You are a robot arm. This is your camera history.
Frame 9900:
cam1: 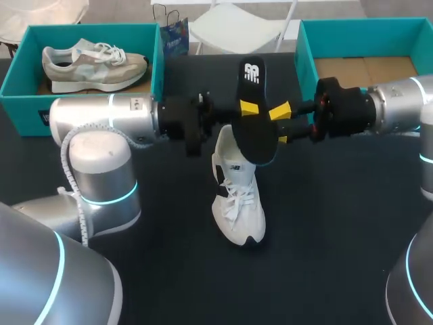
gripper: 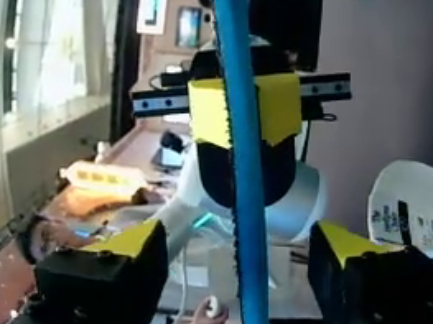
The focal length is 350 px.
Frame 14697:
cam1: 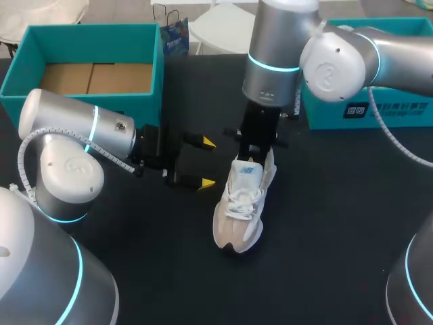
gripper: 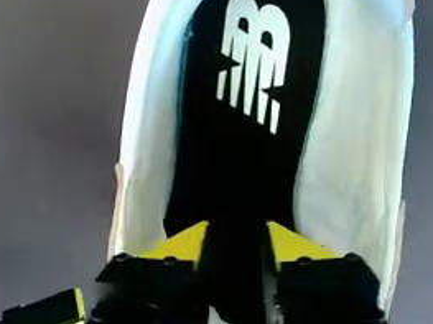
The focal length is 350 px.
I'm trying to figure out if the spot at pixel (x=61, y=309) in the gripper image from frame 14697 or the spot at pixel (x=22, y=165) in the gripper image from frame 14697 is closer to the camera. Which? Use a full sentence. Between the spot at pixel (x=61, y=309) in the gripper image from frame 14697 and the spot at pixel (x=22, y=165) in the gripper image from frame 14697, the lens is nearest to the spot at pixel (x=61, y=309) in the gripper image from frame 14697.
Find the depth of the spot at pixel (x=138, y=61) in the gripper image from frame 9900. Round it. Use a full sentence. The depth of the spot at pixel (x=138, y=61) in the gripper image from frame 9900 is 7.1 meters.
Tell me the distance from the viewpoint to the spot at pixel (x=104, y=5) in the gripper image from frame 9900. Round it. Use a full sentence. The spot at pixel (x=104, y=5) in the gripper image from frame 9900 has a depth from the camera of 6.5 meters.
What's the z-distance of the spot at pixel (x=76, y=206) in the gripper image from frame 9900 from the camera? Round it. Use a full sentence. From the lens, the spot at pixel (x=76, y=206) in the gripper image from frame 9900 is about 4.9 meters away.
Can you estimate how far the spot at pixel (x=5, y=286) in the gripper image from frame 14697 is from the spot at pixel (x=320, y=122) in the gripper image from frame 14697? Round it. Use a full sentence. The segment joining the spot at pixel (x=320, y=122) in the gripper image from frame 14697 and the spot at pixel (x=5, y=286) in the gripper image from frame 14697 has a length of 0.4 meters.
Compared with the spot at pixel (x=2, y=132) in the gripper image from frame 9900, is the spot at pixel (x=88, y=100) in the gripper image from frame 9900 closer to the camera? No.
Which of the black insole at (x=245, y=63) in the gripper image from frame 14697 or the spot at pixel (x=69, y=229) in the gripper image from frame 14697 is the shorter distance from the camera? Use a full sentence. Of the black insole at (x=245, y=63) in the gripper image from frame 14697 and the spot at pixel (x=69, y=229) in the gripper image from frame 14697, nearest the camera position is the black insole at (x=245, y=63) in the gripper image from frame 14697.
